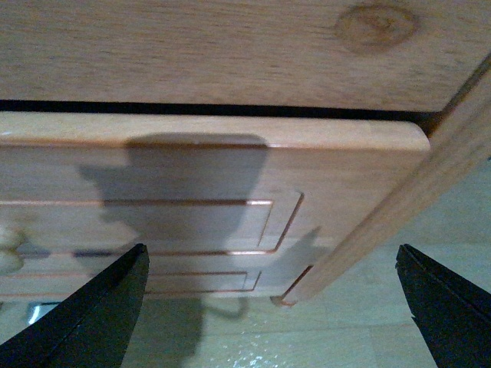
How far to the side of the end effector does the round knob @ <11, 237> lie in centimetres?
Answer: 12.4 centimeters left
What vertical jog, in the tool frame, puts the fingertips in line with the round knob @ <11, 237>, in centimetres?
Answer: 2.7 centimeters down
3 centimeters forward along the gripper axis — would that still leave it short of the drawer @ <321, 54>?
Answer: no
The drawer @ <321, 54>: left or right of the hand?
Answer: right
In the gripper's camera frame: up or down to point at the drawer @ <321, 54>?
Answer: up
